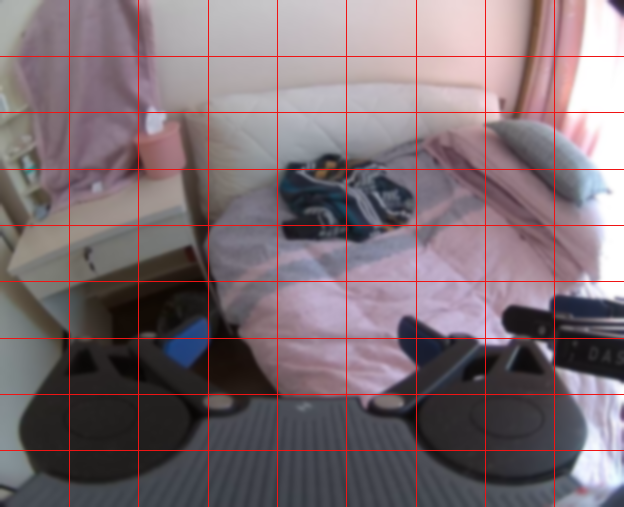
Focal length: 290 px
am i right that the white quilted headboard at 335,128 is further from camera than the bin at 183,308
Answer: no
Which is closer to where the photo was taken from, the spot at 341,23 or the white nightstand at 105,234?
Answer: the white nightstand at 105,234
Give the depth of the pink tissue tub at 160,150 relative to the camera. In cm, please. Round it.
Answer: about 69 cm
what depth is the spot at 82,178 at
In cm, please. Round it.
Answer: about 67 cm
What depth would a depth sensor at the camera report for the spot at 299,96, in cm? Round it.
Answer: about 82 cm
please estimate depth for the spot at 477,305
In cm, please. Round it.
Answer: about 57 cm
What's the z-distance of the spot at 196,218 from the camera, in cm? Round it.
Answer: about 99 cm
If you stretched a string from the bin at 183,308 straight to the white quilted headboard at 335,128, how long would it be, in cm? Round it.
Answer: about 89 cm
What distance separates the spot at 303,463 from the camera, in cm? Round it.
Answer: about 4 cm
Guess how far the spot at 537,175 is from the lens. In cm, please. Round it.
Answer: about 71 cm
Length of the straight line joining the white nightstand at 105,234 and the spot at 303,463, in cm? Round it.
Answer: about 75 cm
